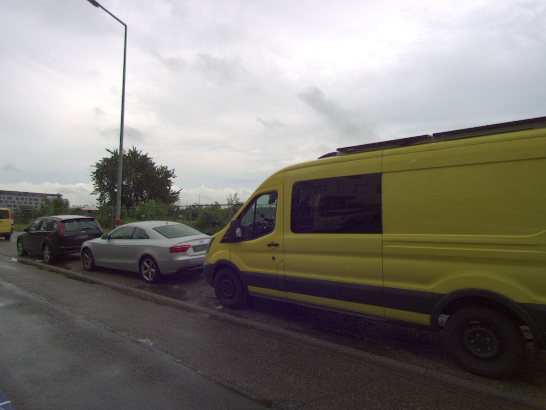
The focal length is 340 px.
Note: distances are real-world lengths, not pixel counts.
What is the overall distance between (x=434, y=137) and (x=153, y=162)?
57.0 meters

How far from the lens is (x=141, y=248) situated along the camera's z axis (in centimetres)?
783

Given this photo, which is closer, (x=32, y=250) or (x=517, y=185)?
(x=517, y=185)

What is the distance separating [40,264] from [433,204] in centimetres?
1136

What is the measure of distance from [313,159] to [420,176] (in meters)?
1.43

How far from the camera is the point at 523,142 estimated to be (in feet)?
11.3

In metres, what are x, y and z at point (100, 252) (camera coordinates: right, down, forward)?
(-4.55, 1.22, 8.66)

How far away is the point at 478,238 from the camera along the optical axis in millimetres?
3619

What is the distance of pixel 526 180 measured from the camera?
3.40 m

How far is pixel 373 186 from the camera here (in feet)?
13.9

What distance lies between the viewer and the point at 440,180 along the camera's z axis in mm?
3834

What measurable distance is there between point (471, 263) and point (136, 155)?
49.6 meters

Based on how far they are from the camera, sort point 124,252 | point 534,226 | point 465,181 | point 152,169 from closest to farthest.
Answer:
point 534,226 → point 465,181 → point 124,252 → point 152,169

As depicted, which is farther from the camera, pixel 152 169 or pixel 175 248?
pixel 152 169

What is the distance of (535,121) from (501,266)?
4.53ft

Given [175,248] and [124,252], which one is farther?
[124,252]

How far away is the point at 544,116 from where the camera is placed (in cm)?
348

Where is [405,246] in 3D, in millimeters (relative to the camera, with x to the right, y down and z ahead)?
(1503, 457, 4014)

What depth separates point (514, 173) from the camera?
11.4 ft

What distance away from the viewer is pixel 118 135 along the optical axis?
11.8 metres

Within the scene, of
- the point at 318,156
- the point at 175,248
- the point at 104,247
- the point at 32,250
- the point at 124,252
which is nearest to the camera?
the point at 318,156

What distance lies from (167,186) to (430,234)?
48.0m

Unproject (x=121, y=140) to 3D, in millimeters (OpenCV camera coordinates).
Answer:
(-5465, -2249, 11853)
